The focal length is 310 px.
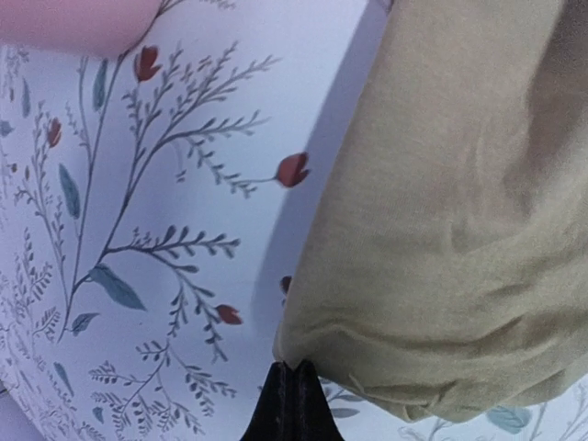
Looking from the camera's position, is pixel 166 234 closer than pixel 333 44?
No

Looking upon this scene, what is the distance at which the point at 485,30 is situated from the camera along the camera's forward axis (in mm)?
61

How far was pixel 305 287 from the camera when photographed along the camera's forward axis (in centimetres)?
9.5

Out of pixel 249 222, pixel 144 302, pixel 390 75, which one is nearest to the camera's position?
pixel 390 75

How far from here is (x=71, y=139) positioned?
125 millimetres

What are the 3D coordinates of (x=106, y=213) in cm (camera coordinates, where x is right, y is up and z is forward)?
(-8.2, 0.1, 12.2)

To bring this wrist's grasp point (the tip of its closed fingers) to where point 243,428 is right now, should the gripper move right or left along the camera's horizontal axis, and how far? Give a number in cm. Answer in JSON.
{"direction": "left", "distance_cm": 2.2}

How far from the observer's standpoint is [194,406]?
125mm

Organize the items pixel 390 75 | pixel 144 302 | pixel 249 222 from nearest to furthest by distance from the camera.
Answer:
pixel 390 75
pixel 249 222
pixel 144 302

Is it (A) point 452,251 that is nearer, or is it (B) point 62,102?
(A) point 452,251

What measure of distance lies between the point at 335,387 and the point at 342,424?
0.02 meters

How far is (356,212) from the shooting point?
0.08 metres

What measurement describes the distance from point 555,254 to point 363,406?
8.2 cm

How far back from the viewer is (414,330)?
0.08m

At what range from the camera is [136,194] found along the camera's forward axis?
0.11m

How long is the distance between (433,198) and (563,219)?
0.04 metres

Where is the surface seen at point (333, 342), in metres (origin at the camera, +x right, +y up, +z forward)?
(0.013, -0.040, 0.093)

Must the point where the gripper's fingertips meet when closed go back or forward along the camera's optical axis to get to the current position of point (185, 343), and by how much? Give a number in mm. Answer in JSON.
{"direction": "forward", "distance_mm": 25}

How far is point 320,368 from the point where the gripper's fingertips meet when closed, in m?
0.01

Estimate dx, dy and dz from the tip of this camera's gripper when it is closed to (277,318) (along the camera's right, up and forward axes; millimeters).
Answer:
(-5, 17, 9)

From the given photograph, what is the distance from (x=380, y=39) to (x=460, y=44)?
0.02 m

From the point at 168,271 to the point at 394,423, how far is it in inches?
4.14

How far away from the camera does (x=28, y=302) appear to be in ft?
0.55

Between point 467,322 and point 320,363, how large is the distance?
0.160 feet

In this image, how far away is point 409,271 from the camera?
0.264 ft

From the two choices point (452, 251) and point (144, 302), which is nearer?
point (452, 251)

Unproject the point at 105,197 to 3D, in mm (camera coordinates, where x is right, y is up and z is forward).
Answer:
(-82, 8, 121)
